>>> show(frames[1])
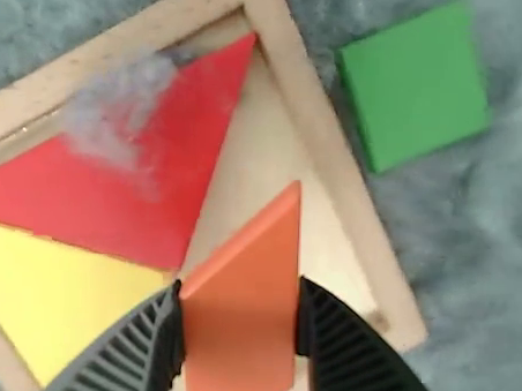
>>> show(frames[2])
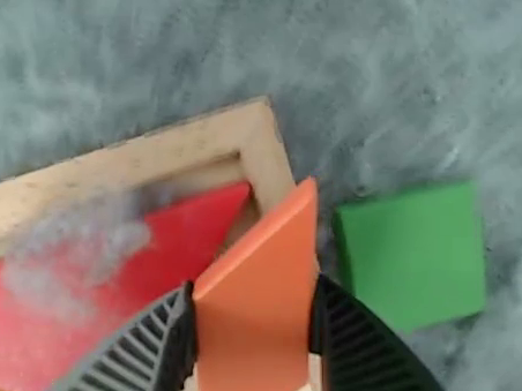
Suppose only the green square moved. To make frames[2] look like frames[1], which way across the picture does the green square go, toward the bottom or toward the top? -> Toward the top.
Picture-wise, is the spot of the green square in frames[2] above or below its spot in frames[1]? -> Below.
